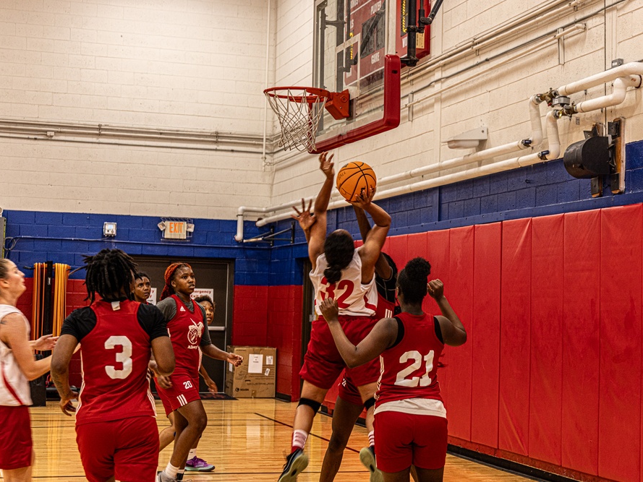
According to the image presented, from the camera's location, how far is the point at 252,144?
13.9 meters

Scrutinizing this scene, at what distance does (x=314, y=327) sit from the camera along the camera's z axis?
17.2 feet

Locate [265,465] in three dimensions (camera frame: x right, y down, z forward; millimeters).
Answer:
(-518, 2064, 7531)

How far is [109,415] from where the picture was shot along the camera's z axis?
3.56 metres

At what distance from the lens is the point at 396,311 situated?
6.10 meters

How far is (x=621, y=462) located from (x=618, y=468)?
0.19ft

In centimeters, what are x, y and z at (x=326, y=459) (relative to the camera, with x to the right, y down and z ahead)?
(3, 143, 534)

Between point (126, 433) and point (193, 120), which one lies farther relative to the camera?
point (193, 120)

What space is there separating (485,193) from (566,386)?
221 centimetres

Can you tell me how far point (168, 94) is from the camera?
1359cm

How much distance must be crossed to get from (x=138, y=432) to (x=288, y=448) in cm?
513

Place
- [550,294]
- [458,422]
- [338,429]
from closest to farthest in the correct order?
[338,429] < [550,294] < [458,422]

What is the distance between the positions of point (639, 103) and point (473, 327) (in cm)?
276

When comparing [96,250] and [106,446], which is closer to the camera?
[106,446]

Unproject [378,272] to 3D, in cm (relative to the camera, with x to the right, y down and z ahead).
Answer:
(37, 21, 534)

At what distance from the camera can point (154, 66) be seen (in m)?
13.5

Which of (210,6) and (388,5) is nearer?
(388,5)

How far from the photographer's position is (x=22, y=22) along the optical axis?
13062mm

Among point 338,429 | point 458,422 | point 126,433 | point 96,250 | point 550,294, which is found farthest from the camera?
point 96,250

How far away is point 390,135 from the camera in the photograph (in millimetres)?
10154

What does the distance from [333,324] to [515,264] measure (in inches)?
144

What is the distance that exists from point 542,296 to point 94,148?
856cm

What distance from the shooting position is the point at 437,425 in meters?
3.94
